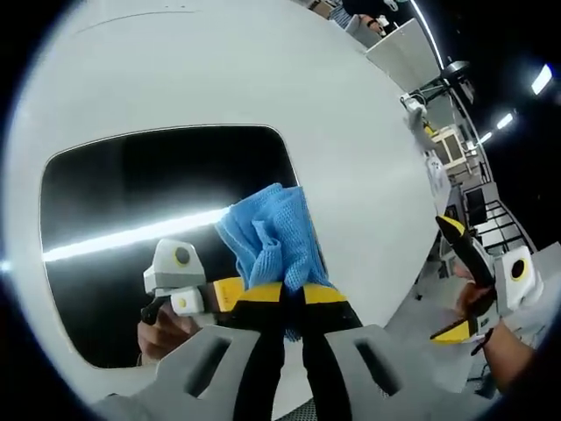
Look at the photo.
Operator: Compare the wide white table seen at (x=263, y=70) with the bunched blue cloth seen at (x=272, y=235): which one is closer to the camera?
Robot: The bunched blue cloth
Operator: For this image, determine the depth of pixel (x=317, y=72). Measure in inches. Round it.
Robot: 11 in
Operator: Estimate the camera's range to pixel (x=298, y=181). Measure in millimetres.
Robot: 169 mm
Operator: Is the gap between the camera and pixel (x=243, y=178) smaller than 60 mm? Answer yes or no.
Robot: No
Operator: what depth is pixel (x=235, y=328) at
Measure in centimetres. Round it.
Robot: 6 cm
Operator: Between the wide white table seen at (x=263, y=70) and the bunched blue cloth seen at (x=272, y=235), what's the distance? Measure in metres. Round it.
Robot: 0.21 m
